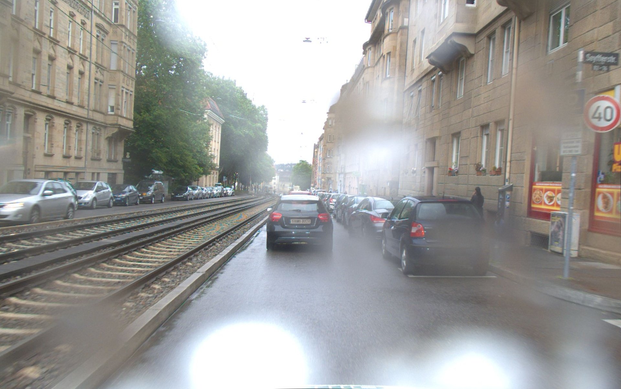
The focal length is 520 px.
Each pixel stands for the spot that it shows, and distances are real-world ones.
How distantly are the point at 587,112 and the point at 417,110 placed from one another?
22.9 metres

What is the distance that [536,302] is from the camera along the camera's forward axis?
7.49m

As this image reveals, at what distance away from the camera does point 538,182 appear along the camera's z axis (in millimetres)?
15316

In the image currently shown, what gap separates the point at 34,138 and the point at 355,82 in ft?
143

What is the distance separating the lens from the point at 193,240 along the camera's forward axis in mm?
15978

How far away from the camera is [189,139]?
54.5 m

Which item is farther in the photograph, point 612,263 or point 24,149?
point 24,149

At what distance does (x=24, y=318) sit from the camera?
20.5 ft

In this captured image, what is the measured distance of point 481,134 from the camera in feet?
65.5

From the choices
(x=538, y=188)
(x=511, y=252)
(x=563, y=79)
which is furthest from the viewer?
(x=538, y=188)

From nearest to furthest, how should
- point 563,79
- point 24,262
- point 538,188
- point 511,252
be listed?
1. point 24,262
2. point 511,252
3. point 563,79
4. point 538,188

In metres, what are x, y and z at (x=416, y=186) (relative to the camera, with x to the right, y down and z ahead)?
(6.12, -0.44, 30.01)

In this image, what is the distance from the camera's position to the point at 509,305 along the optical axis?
7333 millimetres

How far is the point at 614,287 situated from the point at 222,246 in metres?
9.35

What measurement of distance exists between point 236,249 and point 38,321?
6.88 metres

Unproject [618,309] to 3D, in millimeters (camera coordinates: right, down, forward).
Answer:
(4107, 1464, 6938)

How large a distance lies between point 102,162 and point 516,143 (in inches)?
1401

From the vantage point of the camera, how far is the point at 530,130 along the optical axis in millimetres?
15599

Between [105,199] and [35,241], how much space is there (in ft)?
62.1

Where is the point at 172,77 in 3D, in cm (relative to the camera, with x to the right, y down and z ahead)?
(-1559, -1251, 5896)

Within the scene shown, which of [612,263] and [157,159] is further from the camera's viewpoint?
[157,159]

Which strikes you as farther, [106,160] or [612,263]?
[106,160]

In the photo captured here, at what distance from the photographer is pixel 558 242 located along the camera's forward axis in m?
12.8
